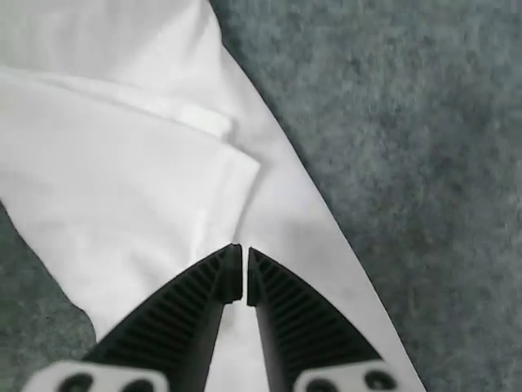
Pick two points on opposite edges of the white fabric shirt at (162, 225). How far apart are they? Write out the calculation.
True span ≈ 12.6 cm
Edges: (60, 285), (292, 150)
Span in pixels = √((292 - 60)² + (285 - 150)²) = 268 px
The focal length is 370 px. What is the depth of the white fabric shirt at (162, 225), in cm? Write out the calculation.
Distance from the camera = focal length × true span / span in pixels = 370 × 12.6 / 268 = 17.4 cm
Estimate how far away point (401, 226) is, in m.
0.185
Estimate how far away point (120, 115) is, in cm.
15.8
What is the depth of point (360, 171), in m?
0.176
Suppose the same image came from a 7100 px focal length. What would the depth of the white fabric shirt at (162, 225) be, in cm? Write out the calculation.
Distance from the camera = focal length × true span / span in pixels = 7100 × 12.6 / 268 = 333.8 cm
